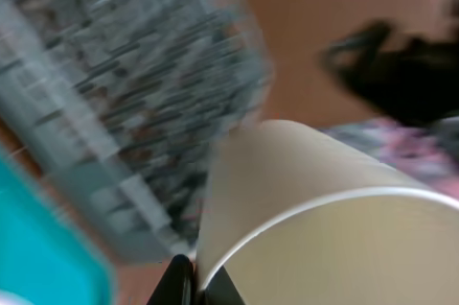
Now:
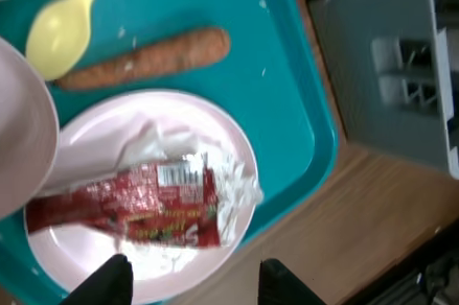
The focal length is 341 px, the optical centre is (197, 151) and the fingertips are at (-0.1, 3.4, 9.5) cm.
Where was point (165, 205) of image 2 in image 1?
out of view
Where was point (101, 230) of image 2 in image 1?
out of view
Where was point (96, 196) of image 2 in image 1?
out of view
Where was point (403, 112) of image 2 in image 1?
[134, 232]
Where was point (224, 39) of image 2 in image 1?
out of view
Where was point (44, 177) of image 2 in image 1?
out of view
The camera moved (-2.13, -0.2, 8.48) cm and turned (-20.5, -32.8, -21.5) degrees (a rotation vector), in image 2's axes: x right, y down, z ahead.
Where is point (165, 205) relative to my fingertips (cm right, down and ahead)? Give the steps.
Same point in image 1: out of view, so can't triangulate
Depth by eye ≈ 24.8 cm
Right of the camera = (x - centre x) * depth / focal length = (165 - 197) * 24.8 / 341 = -2.3 cm
Down from the camera = (y - centre y) * depth / focal length = (205 - 151) * 24.8 / 341 = 3.9 cm
From the fingertips = (right, down, depth) - fingertips = (-2.3, 3.9, 24.8) - (-0.1, 3.4, 9.5) = (-2.2, 0.5, 15.3) cm
Would the fingertips close on that exact spot? no
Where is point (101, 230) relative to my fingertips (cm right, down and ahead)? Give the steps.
Same point in image 1: out of view, so can't triangulate
Depth by eye ≈ 23.6 cm
Right of the camera = (x - centre x) * depth / focal length = (101 - 197) * 23.6 / 341 = -6.6 cm
Down from the camera = (y - centre y) * depth / focal length = (230 - 151) * 23.6 / 341 = 5.5 cm
From the fingertips = (right, down, depth) - fingertips = (-6.6, 5.5, 23.6) - (-0.1, 3.4, 9.5) = (-6.5, 2.1, 14.1) cm
Would the fingertips close on that exact spot? no
